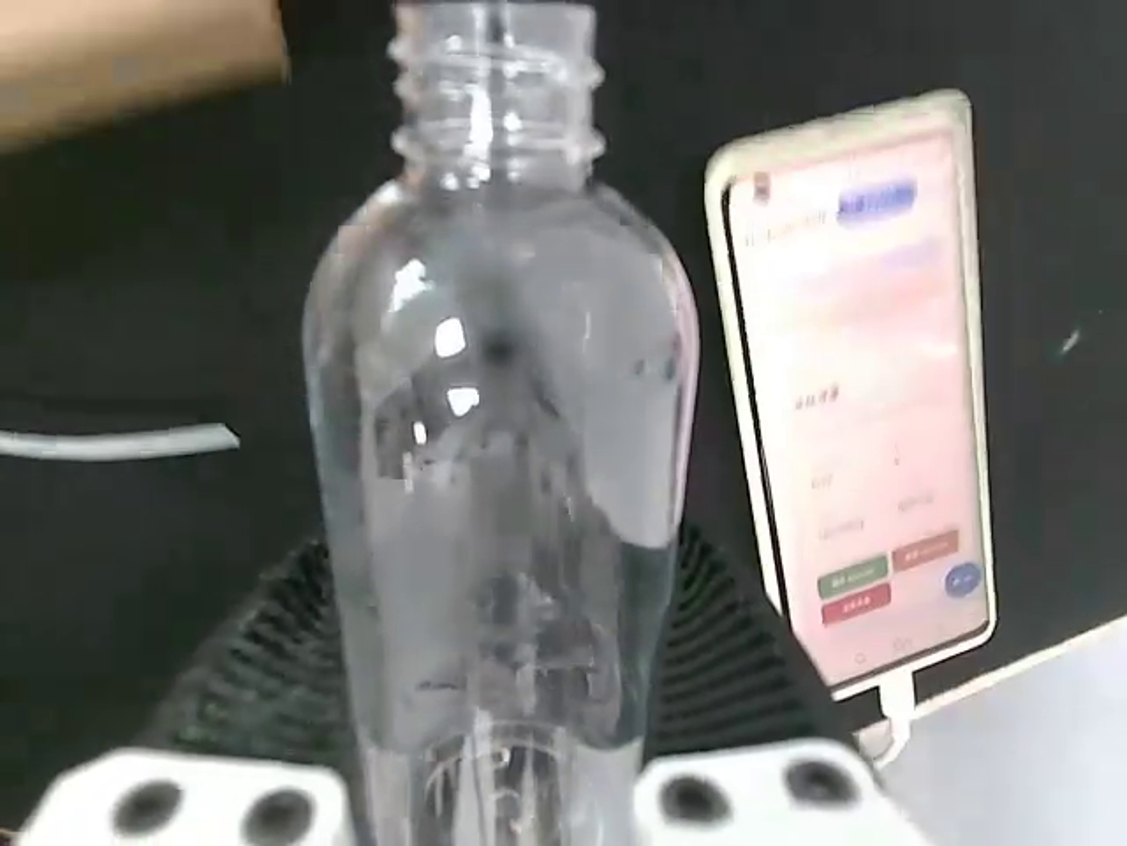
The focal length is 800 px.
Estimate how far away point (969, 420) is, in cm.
24.5
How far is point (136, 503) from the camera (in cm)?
19.9
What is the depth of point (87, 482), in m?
0.20
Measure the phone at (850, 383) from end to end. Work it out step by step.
Actual size ≈ 17.3 cm
Edge pixels: (836, 119), (866, 685)
Apparent size = √((866 − 836)² + (685 − 119)²) = 567 px
